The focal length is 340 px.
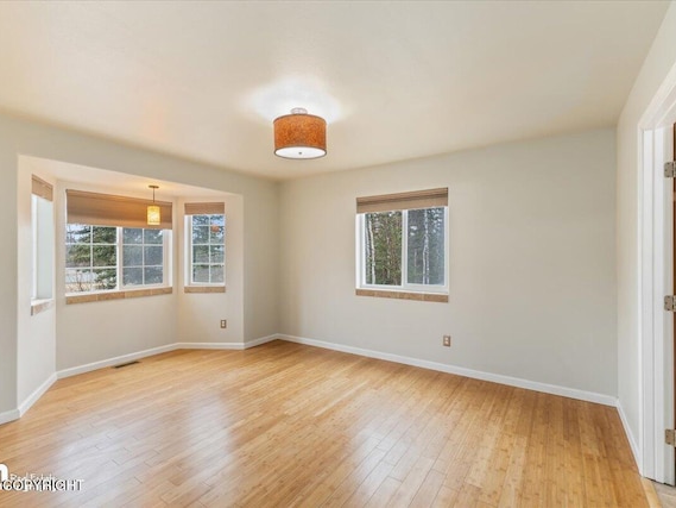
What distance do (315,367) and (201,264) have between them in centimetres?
227

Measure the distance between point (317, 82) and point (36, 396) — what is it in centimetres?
372

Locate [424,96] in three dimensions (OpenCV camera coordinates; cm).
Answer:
(62, -113, 247)

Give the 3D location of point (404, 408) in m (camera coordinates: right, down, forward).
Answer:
(0.58, 1.36, 3.01)

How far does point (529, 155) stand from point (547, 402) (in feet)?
7.69

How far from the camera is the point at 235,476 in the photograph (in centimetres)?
207

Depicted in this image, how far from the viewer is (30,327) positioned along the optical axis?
307cm

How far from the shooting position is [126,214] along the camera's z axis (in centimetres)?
436

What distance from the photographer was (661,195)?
196 cm

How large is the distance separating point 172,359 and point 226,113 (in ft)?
10.5

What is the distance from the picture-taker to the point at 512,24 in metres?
1.70

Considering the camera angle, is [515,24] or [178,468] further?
[178,468]

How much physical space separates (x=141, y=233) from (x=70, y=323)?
1.37 m

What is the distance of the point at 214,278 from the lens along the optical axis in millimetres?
4949

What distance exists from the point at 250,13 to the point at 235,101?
0.99 m

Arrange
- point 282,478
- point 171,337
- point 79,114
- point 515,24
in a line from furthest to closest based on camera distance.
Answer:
point 171,337
point 79,114
point 282,478
point 515,24

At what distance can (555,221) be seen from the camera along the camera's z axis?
130 inches

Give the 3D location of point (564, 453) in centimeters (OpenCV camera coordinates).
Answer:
(153, 135, 233)

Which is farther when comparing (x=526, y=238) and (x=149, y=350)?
(x=149, y=350)

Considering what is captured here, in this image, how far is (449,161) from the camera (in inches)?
153

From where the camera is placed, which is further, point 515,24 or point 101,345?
point 101,345

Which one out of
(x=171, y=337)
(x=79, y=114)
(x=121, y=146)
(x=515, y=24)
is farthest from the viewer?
(x=171, y=337)

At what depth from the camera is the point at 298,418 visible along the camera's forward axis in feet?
9.28
